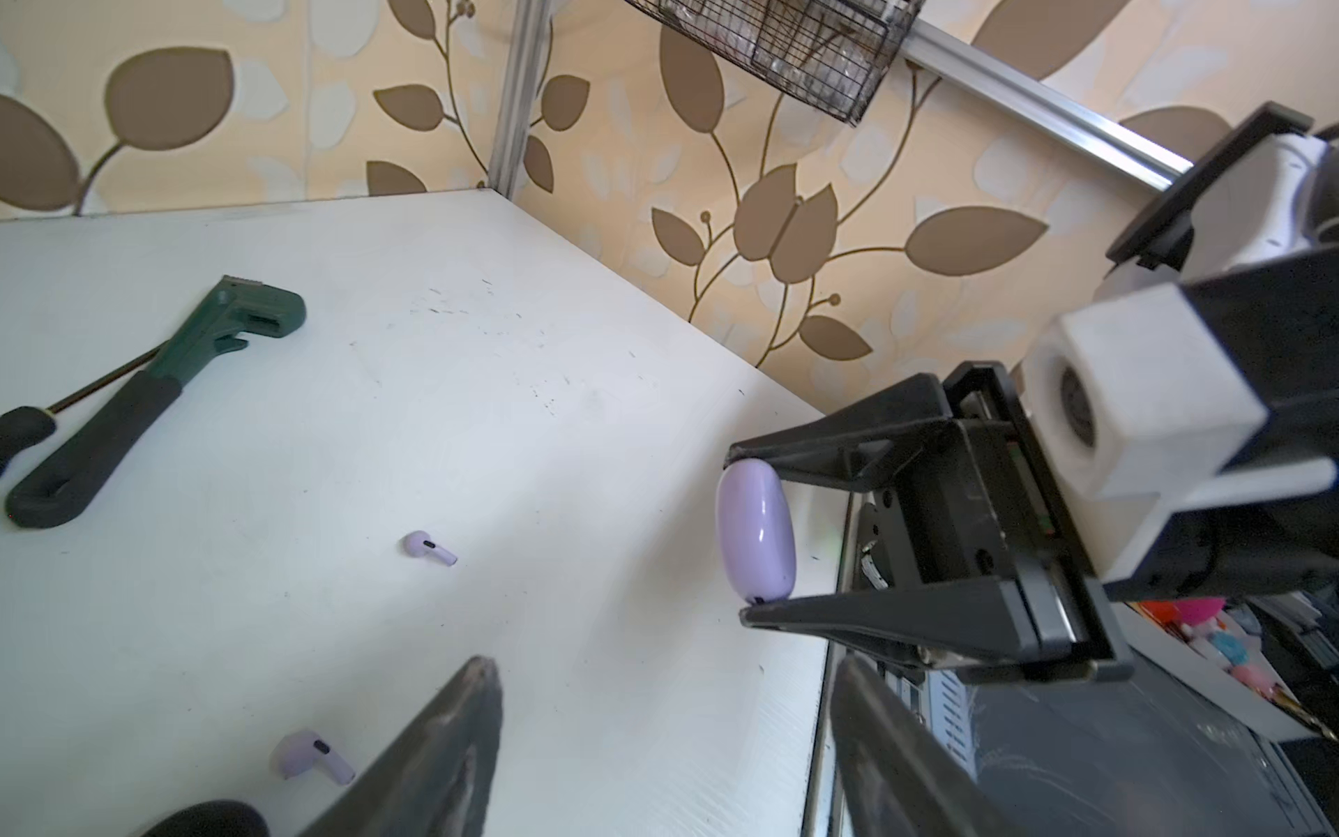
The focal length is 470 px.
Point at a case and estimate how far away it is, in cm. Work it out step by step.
Pixel: (755, 539)
Endpoints: (717, 537), (791, 524)
Size in pixels = √((791 − 717)² + (537 − 524)²) = 75 px
Physical size ≈ 2.6 cm
Depth = focal length × physical size / size in pixels = 470 × 2.6 / 75 = 16.3 cm
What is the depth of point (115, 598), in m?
0.231
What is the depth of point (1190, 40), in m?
0.463
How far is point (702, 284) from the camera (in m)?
0.769
